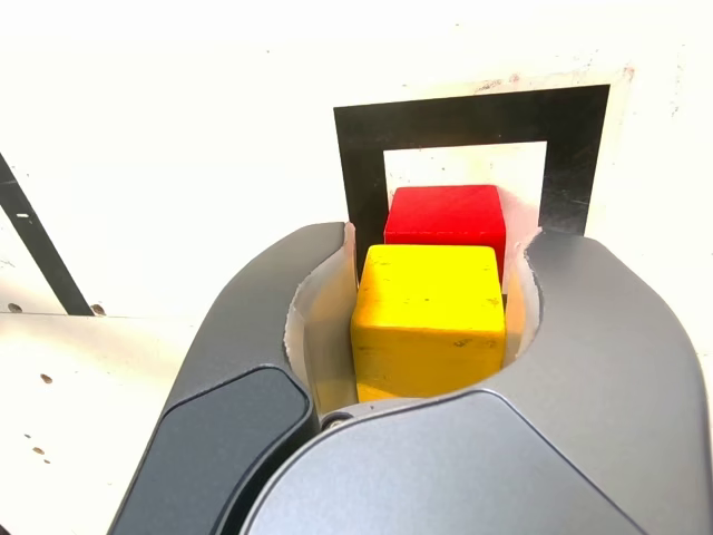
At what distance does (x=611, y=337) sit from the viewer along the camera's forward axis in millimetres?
70

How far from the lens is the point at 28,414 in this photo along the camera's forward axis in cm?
34.8

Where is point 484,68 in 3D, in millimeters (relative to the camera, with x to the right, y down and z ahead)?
(46, -70, 152)

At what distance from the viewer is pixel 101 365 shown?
11.50 inches

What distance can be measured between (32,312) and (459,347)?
0.938ft

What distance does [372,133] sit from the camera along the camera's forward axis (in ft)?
0.564

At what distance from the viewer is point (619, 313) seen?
74 mm

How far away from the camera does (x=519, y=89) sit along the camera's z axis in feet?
0.504

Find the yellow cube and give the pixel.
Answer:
(429, 319)

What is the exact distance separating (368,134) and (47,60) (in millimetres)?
140

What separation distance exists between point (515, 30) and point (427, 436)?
14.1 centimetres

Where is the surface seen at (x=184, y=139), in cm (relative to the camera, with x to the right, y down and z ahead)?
(-7.4, -5.6, 18.9)

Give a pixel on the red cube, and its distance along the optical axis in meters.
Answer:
(446, 215), 0.156 meters

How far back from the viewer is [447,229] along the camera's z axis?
0.484 feet

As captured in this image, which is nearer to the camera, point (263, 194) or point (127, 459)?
point (263, 194)

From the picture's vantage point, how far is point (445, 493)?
0.168 ft

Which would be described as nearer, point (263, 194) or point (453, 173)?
point (453, 173)

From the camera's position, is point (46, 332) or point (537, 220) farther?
point (46, 332)

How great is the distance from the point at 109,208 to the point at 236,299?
165 mm
